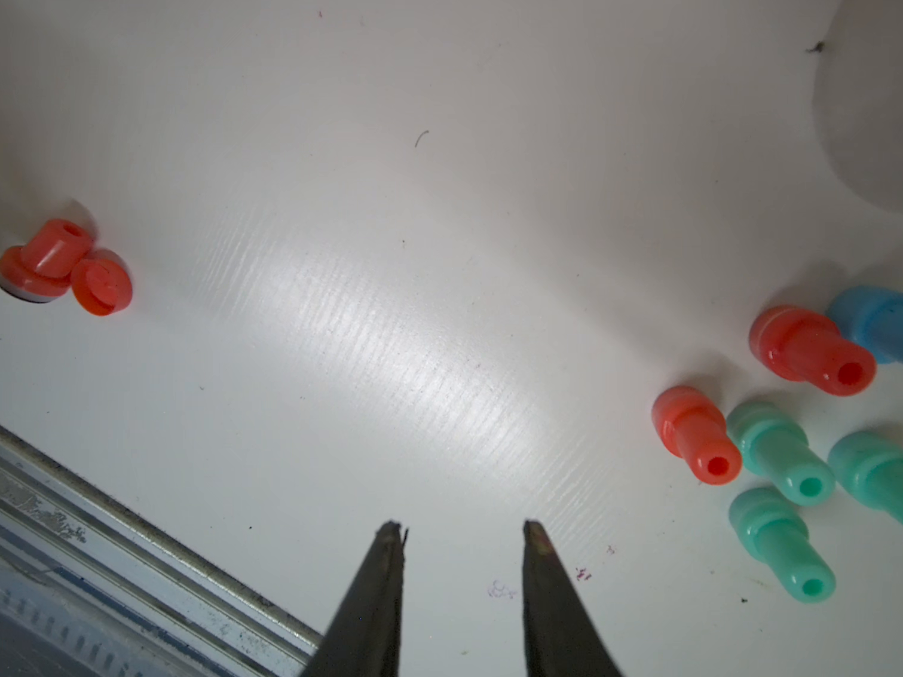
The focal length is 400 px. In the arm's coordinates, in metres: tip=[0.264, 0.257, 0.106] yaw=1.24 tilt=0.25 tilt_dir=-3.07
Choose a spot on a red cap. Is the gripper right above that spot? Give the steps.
Red cap: at (796, 342)
Spot straight below the gripper: (485, 384)
Gap right in the image ≈ 0.116 m
Gap up in the image ≈ 0.030 m
Image right, in the arm's axes = (cos(yaw), sin(yaw)) = (cos(1.24), sin(1.24)) = (0.325, 0.946)
Image up, in the arm's axes = (-sin(yaw), cos(yaw)) = (-0.946, 0.325)
Move = gap right * image right + gap up * image up = 0.116 * (0.325, 0.946) + 0.030 * (-0.946, 0.325) = (0.009, 0.119) m
New position = tip + move = (0.264, 0.257) + (0.009, 0.119) = (0.273, 0.376) m
Length of the move = sqrt(0.009^2 + 0.119^2) = 0.119 m
Lined up (within 0.02 m)? 0.119 >= 0.02, so no
